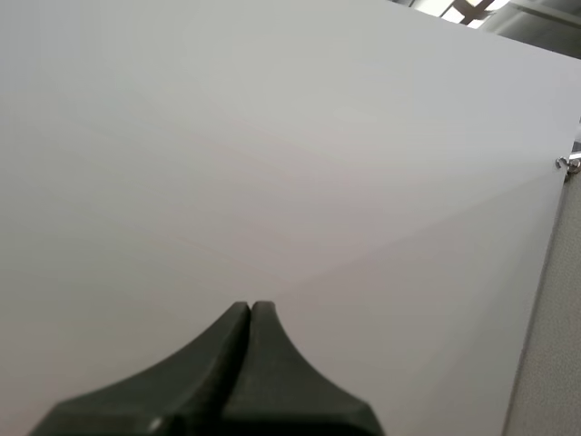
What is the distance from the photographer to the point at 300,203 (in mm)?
482

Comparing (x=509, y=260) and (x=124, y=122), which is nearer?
(x=124, y=122)

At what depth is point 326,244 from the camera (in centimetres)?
49.1

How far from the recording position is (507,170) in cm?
50.3

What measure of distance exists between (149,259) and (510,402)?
1.913 ft

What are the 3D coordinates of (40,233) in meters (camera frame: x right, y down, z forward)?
(-0.335, 0.017, 0.464)

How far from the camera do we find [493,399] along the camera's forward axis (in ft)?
1.75

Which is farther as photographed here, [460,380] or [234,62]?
[460,380]

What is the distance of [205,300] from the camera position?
0.49 m

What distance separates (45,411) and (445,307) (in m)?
0.59

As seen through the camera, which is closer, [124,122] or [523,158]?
[124,122]

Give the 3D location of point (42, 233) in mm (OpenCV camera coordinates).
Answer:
(-333, 17, 464)

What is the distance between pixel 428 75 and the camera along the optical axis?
0.48 meters

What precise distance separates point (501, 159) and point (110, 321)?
595 mm

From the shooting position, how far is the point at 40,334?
0.48 m

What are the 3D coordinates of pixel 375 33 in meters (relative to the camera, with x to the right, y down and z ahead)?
(0.110, -0.251, 0.468)

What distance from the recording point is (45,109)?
44.5 cm

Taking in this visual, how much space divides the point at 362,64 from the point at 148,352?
494 mm

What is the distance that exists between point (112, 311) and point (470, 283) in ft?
1.68

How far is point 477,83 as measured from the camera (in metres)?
0.49

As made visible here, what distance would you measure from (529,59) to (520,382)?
18.95 inches
